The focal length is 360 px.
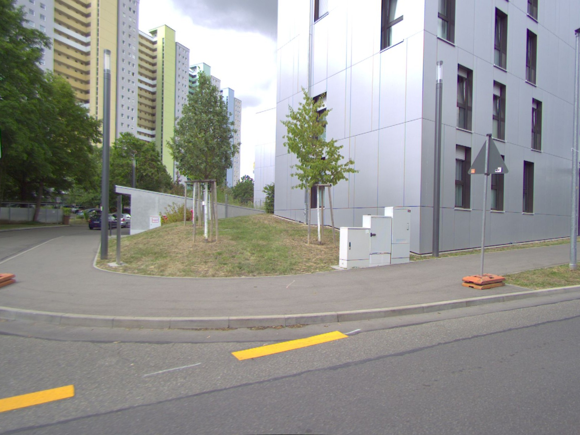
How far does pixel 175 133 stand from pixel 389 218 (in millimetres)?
6849

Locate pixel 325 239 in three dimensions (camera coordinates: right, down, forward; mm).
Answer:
(1225, 727, 12304)

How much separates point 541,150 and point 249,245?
601 inches

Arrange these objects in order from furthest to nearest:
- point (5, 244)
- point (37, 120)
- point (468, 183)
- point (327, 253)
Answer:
1. point (37, 120)
2. point (5, 244)
3. point (468, 183)
4. point (327, 253)

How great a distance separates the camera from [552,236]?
17306 millimetres

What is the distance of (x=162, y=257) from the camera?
951 cm

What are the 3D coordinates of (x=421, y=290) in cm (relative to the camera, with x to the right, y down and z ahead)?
(244, 131, 664)

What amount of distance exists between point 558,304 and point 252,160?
44.7 metres

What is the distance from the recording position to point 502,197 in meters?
15.0

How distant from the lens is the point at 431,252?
1136cm

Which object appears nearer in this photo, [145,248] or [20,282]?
[20,282]

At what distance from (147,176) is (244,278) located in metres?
50.0

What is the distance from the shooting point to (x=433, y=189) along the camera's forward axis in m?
11.3

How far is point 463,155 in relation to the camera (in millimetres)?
13627

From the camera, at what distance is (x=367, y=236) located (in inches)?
383

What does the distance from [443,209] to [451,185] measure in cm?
98

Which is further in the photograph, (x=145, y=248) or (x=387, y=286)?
(x=145, y=248)

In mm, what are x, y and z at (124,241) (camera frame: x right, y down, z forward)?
(-6361, 889, 13702)

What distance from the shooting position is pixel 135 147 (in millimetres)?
54033

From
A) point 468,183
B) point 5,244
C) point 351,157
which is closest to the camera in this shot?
point 351,157

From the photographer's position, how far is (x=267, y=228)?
13.5m

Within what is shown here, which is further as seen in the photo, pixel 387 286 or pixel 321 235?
pixel 321 235

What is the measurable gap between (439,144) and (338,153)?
3.57 m
